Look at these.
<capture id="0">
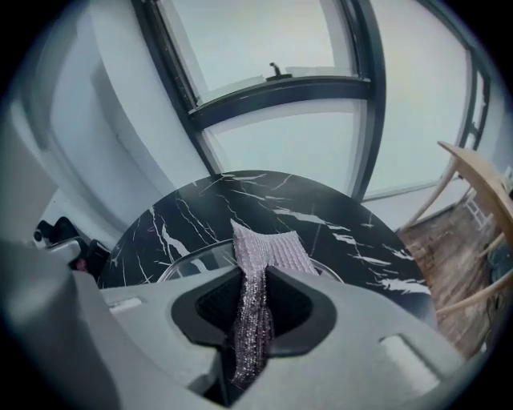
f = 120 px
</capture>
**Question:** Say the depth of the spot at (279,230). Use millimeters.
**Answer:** 173

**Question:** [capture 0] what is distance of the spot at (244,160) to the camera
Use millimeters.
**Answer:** 685

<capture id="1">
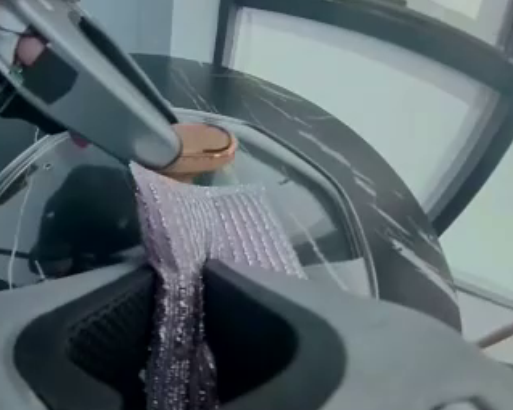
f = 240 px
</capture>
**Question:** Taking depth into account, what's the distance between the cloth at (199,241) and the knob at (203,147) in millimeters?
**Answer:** 54

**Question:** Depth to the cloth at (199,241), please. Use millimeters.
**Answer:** 109

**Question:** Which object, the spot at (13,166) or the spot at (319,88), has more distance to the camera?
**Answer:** spot at (319,88)

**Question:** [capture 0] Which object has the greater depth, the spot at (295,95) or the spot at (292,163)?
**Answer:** spot at (292,163)

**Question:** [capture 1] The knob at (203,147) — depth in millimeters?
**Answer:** 131

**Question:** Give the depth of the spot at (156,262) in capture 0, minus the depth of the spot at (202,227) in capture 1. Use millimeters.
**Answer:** 73

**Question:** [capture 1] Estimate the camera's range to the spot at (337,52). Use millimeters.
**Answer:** 663

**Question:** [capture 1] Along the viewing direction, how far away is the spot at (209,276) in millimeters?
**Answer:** 101

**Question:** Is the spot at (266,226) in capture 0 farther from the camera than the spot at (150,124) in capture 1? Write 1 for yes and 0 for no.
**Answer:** 1

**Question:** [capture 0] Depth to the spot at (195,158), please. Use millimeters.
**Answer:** 522

